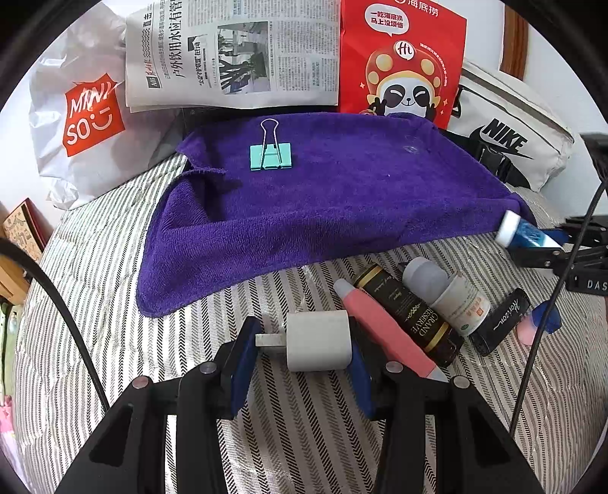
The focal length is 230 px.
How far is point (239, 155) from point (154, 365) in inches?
8.79

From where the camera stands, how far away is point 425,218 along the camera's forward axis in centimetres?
14.2

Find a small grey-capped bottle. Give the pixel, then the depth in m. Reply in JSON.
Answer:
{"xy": [448, 291], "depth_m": 0.112}

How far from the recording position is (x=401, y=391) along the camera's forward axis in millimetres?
63

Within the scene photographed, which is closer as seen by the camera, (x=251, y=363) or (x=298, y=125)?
(x=251, y=363)

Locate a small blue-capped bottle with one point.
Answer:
(536, 318)

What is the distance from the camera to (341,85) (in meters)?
0.244

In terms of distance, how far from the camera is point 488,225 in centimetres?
16.8

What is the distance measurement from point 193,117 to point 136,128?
8.2 centimetres

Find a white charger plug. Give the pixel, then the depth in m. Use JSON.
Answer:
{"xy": [317, 344], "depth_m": 0.094}

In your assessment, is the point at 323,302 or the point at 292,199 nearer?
the point at 323,302

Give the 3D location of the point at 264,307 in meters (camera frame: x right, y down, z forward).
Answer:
(-0.021, 0.025, 0.133)

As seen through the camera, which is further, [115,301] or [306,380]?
[115,301]

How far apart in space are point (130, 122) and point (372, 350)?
0.983 ft

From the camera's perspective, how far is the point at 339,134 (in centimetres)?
26.8

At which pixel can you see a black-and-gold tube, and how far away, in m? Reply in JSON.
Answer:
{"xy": [410, 315], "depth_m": 0.119}

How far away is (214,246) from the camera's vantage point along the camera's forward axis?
0.400 ft

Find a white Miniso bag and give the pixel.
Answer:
[84, 114]

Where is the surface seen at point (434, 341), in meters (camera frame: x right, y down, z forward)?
(0.075, 0.043, 0.109)

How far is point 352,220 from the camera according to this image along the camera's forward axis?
132mm

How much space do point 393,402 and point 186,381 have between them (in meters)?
0.071

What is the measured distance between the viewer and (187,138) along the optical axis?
0.219m

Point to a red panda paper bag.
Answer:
[407, 57]
